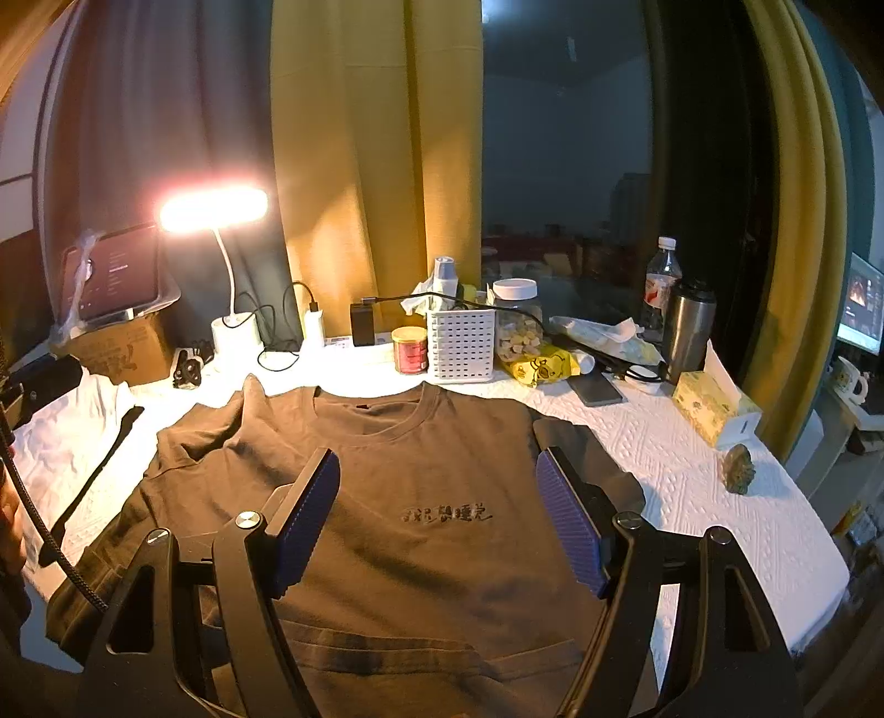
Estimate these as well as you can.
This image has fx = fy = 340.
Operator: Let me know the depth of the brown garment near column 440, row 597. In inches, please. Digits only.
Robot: 8.5
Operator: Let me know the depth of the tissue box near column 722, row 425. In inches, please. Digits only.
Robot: 12.1
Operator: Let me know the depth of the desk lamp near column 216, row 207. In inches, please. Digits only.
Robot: 14.2
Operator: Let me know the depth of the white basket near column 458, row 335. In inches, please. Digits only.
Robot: 18.7
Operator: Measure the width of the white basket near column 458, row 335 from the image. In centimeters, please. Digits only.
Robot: 9.5
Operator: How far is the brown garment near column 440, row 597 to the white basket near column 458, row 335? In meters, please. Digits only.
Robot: 0.339
